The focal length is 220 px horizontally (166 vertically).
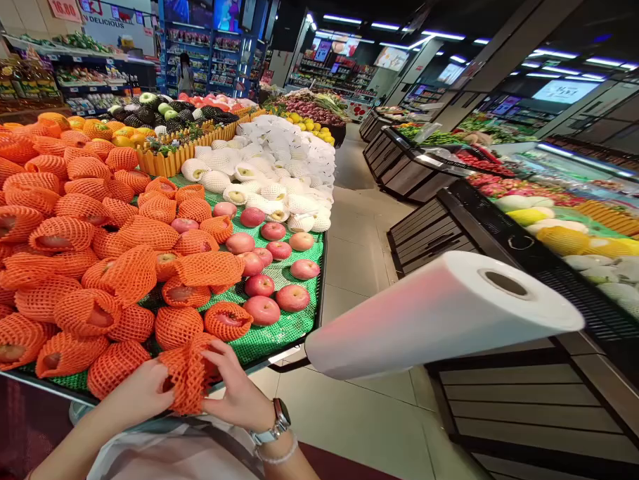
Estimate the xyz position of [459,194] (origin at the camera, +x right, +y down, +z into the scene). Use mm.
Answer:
(1237, -583, 2750)

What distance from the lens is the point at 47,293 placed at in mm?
238

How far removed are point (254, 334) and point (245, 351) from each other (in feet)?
0.159

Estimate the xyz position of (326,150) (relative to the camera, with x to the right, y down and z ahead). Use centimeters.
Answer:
(3.2, -84.4, 169.4)

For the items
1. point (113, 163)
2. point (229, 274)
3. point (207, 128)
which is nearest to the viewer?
point (229, 274)

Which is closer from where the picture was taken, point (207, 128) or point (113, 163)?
point (113, 163)

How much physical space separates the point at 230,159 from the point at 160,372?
79.3 cm

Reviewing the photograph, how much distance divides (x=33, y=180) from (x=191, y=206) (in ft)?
1.215

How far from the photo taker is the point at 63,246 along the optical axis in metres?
0.281

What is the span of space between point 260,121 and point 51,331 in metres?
1.653

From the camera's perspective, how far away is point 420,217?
9.787ft

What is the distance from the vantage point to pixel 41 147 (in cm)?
39.3

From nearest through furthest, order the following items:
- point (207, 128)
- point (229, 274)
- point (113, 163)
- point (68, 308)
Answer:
point (68, 308)
point (229, 274)
point (113, 163)
point (207, 128)

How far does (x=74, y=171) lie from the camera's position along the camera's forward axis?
0.386 m

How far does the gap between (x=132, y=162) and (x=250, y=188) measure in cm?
40.1

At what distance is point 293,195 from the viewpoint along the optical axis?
0.799 m

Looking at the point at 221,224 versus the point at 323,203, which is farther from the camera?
the point at 323,203

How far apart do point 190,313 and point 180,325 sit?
4.1 centimetres

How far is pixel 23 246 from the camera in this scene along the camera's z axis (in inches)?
10.29

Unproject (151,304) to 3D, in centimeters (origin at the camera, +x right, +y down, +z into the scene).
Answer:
(-35.2, 18.9, 39.1)

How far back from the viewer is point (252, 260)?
0.529 metres

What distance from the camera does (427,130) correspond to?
4.062 m

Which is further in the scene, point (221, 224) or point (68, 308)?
point (221, 224)
